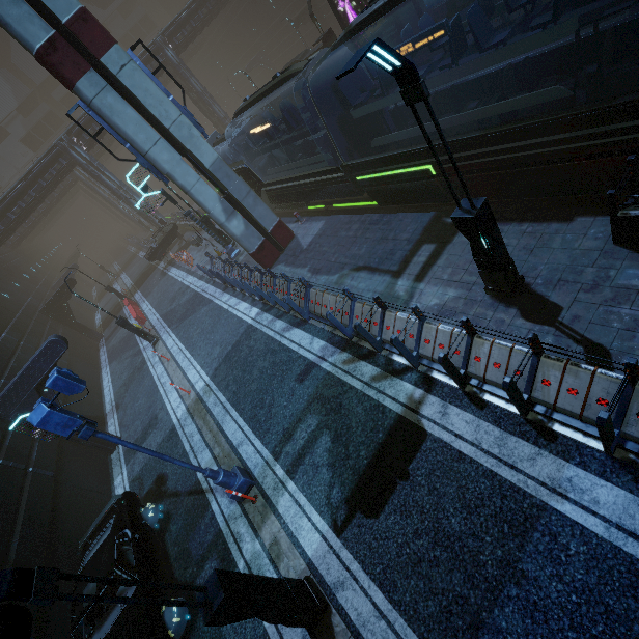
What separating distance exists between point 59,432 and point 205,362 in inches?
332

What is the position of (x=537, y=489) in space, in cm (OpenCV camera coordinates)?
(343, 267, 523)

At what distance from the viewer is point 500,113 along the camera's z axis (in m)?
7.26

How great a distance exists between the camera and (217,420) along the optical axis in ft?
38.2

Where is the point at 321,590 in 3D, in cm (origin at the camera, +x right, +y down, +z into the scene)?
(3, 520, 631)

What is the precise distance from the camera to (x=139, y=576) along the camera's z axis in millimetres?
7317

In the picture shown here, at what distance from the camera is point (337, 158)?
1272cm

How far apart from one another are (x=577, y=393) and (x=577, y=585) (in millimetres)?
2568

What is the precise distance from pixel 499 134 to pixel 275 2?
43.3m

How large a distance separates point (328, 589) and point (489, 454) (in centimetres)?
398

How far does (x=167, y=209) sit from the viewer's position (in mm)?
59683

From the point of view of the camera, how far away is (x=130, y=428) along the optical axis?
613 inches

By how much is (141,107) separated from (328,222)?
7.96m

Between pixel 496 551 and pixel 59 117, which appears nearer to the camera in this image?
pixel 496 551

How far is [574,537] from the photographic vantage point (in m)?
4.69

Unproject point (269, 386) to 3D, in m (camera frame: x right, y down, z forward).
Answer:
(-1.66, 2.20, 10.87)

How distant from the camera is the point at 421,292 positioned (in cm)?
908

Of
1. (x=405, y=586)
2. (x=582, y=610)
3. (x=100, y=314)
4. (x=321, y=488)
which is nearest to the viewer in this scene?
(x=582, y=610)

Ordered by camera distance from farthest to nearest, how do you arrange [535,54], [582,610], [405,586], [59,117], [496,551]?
[59,117], [535,54], [405,586], [496,551], [582,610]

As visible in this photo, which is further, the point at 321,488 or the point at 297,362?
the point at 297,362

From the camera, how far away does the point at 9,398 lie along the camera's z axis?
498 inches

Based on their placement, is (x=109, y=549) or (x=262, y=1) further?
(x=262, y=1)

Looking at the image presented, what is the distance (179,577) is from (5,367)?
15.1 metres
